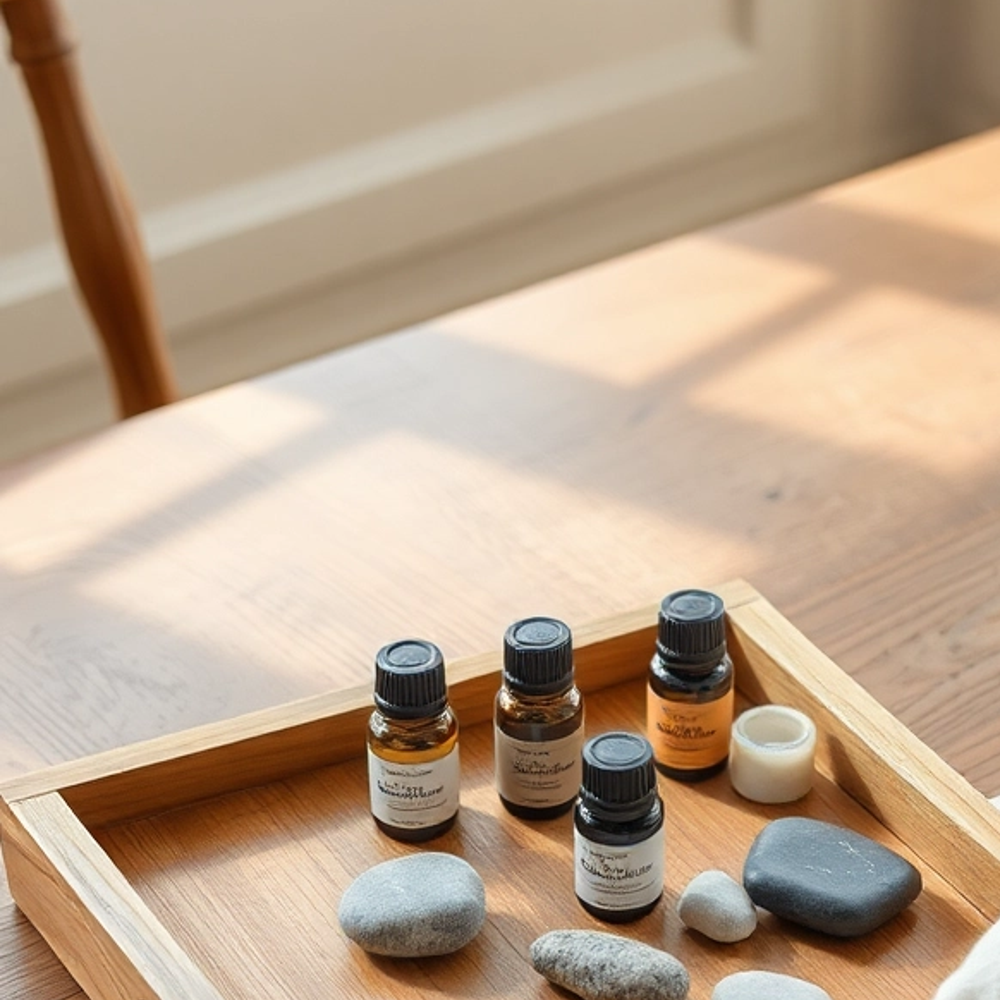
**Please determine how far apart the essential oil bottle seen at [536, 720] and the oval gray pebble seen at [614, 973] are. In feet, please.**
roughly 0.4 feet

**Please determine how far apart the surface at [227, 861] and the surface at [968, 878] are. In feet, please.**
roughly 0.8 feet

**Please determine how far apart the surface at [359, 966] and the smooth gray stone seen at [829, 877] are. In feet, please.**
roughly 0.5 feet

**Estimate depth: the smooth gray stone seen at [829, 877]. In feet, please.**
roughly 3.9 feet

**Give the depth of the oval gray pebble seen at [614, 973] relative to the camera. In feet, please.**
roughly 3.7 feet

